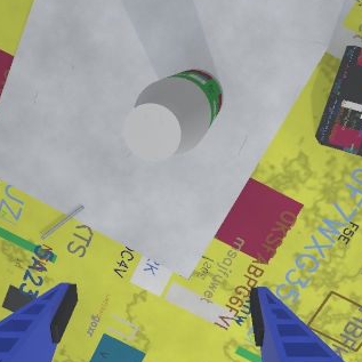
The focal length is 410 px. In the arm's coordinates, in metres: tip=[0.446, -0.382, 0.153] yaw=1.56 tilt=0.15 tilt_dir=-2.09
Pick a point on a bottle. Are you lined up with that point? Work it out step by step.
Bottle: pixel (165, 122)
Going straight down, the gripper lands at: (227, 131)
Offset right in the picture ≈ -0.021 m
Offset up in the picture ≈ 0.034 m
Picture right, in the arm's axes = (cos(yaw), sin(yaw)) = (cos(1.56), sin(1.56)) = (0.011, 1.000)
Picture up, in the arm's axes = (-sin(yaw), cos(yaw)) = (-1.000, 0.011)
Move = offset right · picture right + offset up · picture up = -0.021 · (0.011, 1.000) + 0.034 · (-1.000, 0.011) = (-0.034, -0.021) m
New position = tip + move = (0.446, -0.382) + (-0.034, -0.021) = (0.412, -0.403) m
Distance to move = √((-0.034)² + (-0.021)²) = 0.040 m
Lined up (within 0.02 m)? 0.040 ≥ 0.02, so no
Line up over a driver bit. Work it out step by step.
Driver bit: pixel (62, 222)
Going straight down, the gripper lands at: (227, 131)
Offset right in the picture ≈ -0.155 m
Offset up in the picture ≈ -0.098 m
Picture right, in the arm's axes = (cos(yaw), sin(yaw)) = (cos(1.56), sin(1.56)) = (0.011, 1.000)
Picture up, in the arm's axes = (-sin(yaw), cos(yaw)) = (-1.000, 0.011)
Move = offset right · picture right + offset up · picture up = -0.155 · (0.011, 1.000) + (-0.098) · (-1.000, 0.011) = (0.096, -0.156) m
New position = tip + move = (0.446, -0.382) + (0.096, -0.156) = (0.542, -0.538) m
Distance to move = √(0.096² + (-0.156)²) = 0.183 m
Lined up already (within 0.02 m)? 0.183 ≥ 0.02, so no
